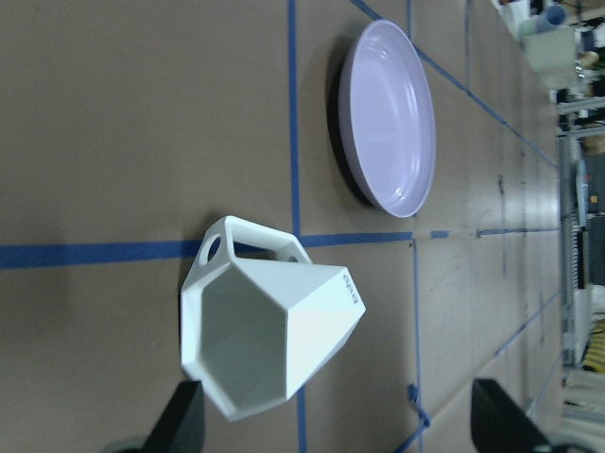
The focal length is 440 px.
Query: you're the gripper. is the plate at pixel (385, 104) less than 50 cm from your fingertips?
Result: Yes
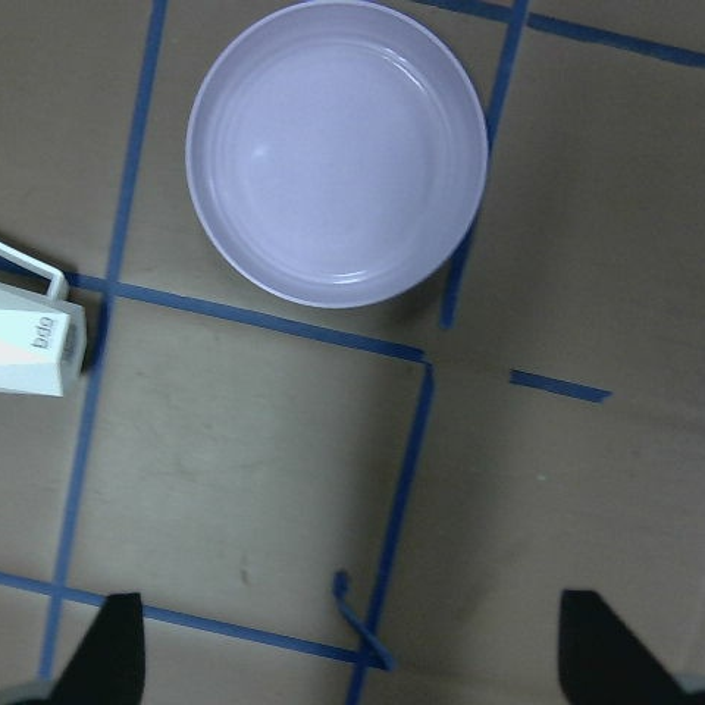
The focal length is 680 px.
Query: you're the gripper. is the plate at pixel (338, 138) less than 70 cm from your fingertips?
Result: Yes
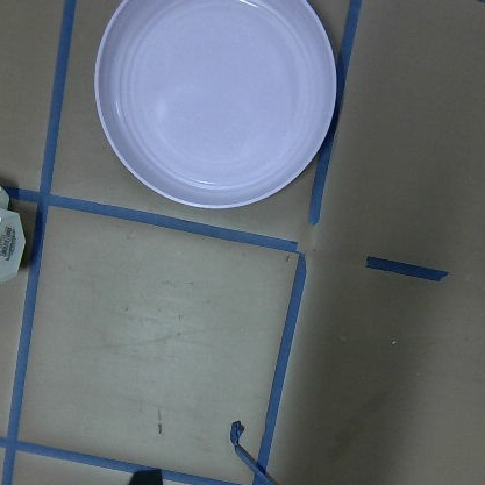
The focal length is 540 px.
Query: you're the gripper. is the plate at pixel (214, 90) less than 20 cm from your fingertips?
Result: No
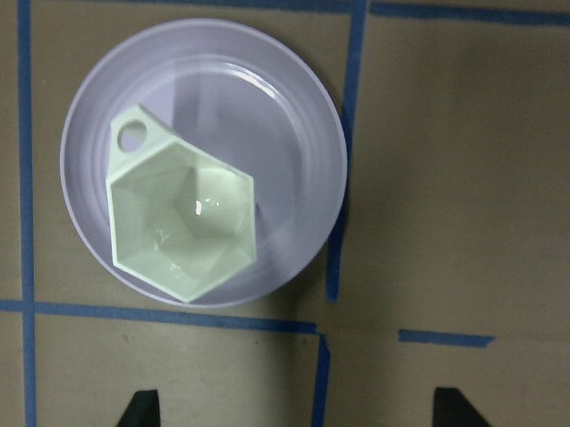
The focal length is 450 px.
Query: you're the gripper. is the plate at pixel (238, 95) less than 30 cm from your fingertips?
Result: Yes
